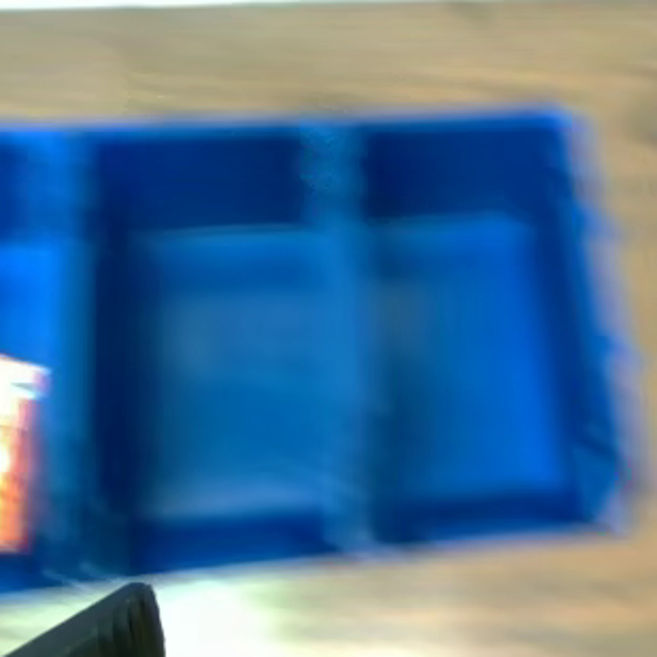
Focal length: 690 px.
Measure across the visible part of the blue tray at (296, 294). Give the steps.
True size ≈ 17.1 cm
Edges: (180, 124), (193, 566)
Apparent size = √((193 - 180)² + (566 - 124)²) = 442 px
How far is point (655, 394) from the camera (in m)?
0.346
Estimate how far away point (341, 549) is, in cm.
27.0
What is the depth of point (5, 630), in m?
0.281
